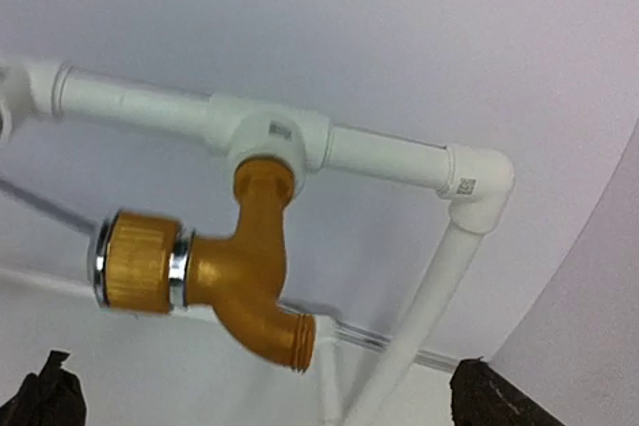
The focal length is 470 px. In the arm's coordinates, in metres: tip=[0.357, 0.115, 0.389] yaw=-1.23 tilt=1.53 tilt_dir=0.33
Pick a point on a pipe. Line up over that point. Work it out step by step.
Pipe: pixel (456, 250)
Where the gripper would land: below the image
Error right in the image ≈ 0.130 m
Error up in the image ≈ 0.143 m
Image right, in the arm's axes = (cos(yaw), sin(yaw)) = (cos(-1.23), sin(-1.23)) = (0.334, -0.942)
Image up, in the arm's axes = (-sin(yaw), cos(yaw)) = (0.942, 0.334)
Move = error right × image right + error up × image up = 0.130 × (0.334, -0.942) + 0.143 × (0.942, 0.334) = (0.178, -0.075) m
Goal = tip + move = (0.357, 0.115) + (0.178, -0.075) = (0.535, 0.040) m
Distance to move = √(0.178² + (-0.075)²) = 0.193 m
Already lined up (within 0.02 m)? 0.193 ≥ 0.02, so no
